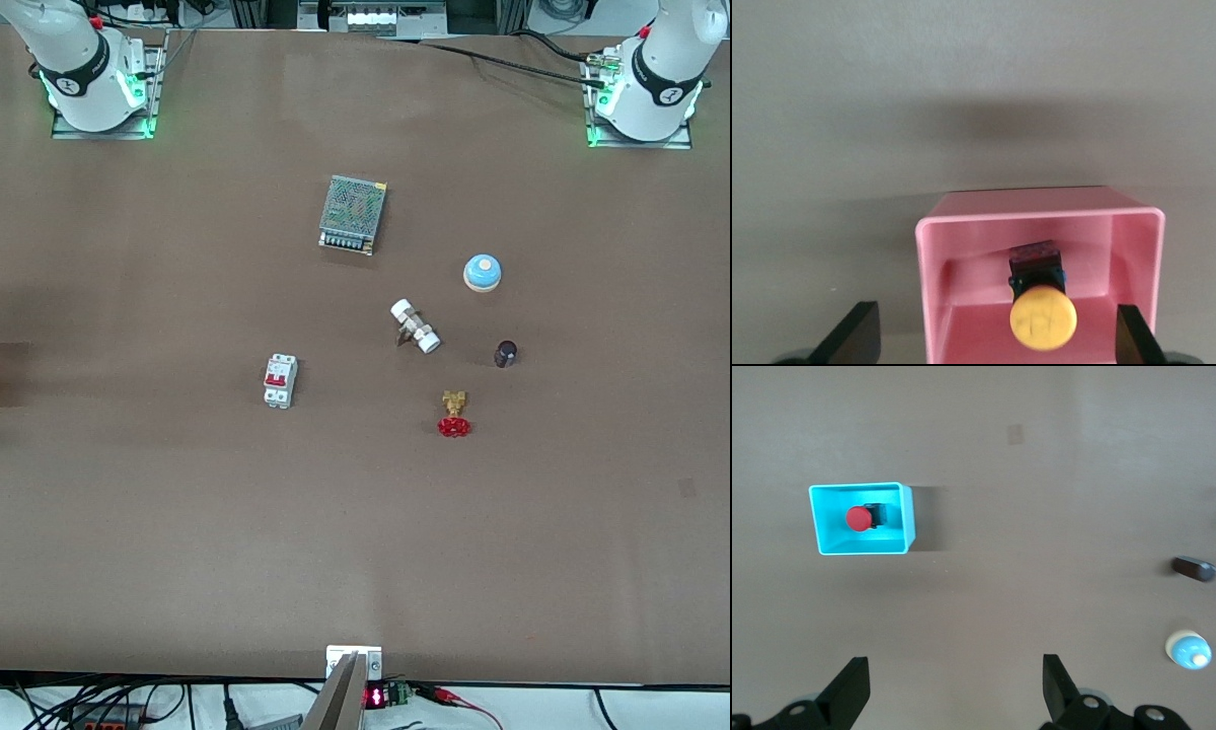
In the wrist camera view, aligning the jaws with the yellow cap at (1042, 318) takes a move of 2.0 centimeters to the right and 3.4 centimeters down.
The forward offset of the yellow cap at (1042, 318) from the gripper's fingertips along the gripper's axis is 6.2 centimeters.
